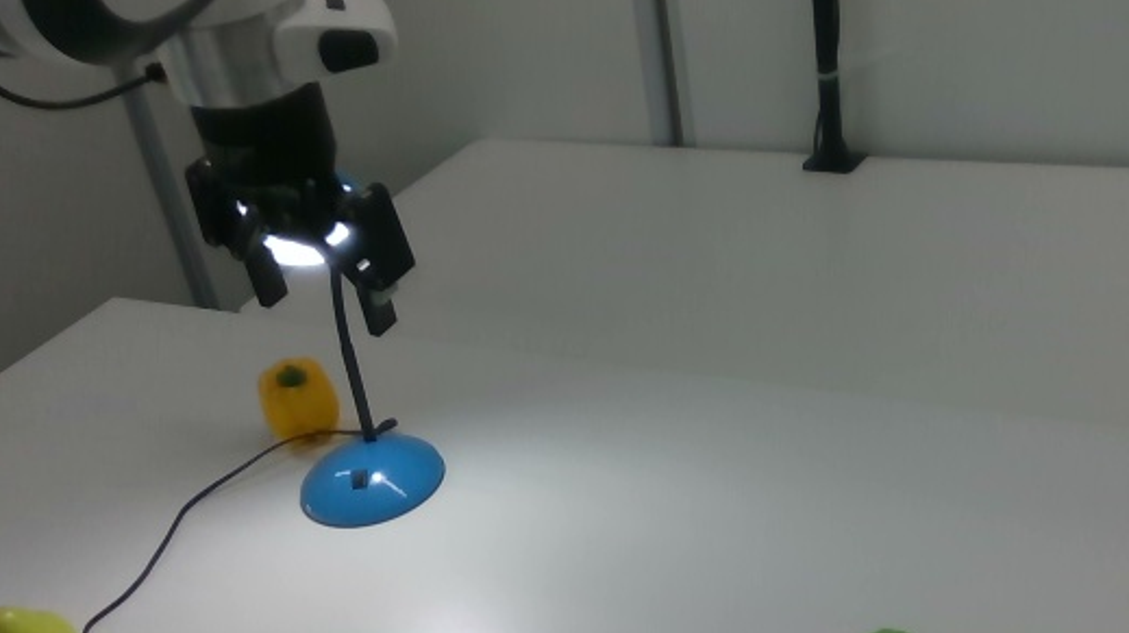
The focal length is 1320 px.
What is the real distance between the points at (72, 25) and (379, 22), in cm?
17.8
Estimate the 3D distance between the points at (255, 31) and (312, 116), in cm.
6.7
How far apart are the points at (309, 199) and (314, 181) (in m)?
0.01
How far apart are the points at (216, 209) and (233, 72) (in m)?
0.15
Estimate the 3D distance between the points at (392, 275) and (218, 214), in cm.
13.4
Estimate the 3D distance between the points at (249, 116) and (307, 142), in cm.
3.5
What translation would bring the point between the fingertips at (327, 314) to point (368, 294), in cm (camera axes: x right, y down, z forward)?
3.8, -0.8, -4.5
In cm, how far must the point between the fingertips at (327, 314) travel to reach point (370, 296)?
6.0
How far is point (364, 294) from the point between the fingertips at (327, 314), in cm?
6.1
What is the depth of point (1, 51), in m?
0.66
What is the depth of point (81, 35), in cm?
62.1
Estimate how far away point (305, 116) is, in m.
0.77
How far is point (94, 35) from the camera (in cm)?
62.5
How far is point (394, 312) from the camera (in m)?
0.85
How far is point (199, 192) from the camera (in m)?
0.84
